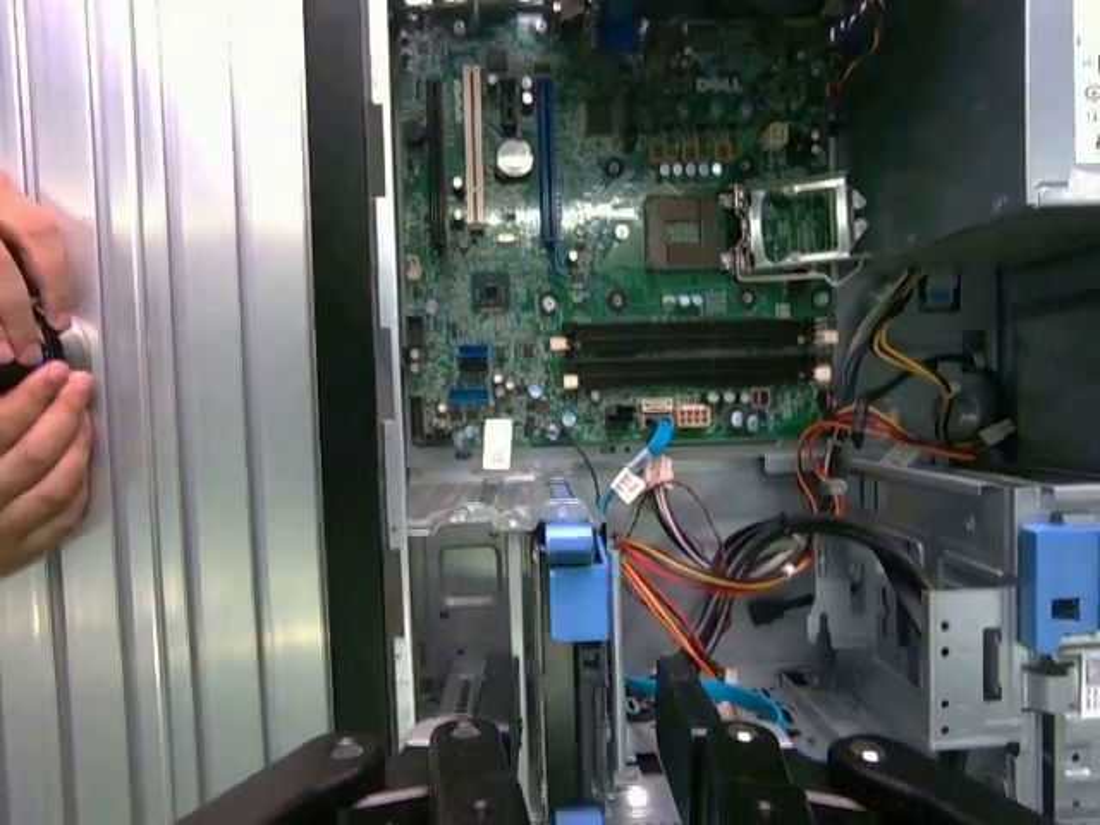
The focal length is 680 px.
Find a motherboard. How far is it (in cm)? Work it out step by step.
Pixel: (571, 167)
Edge pixels: (612, 49), (619, 439)
Size in pixels = √((619 - 612)² + (439 - 49)²) = 390 px
True size ≈ 21.9 cm
Distance = focal length × true size / size in pixels = 680 × 21.9 / 390 = 38.2 cm
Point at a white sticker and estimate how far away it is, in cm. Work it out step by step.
Pixel: (499, 428)
Edge pixels: (498, 420), (498, 470)
Size in pixels = 470 - 420 = 50 px
True size ≈ 2.4 cm
Distance = focal length × true size / size in pixels = 680 × 2.4 / 50 = 32.6 cm
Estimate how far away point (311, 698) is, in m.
0.406
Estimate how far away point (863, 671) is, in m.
0.370
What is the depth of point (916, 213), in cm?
31.8
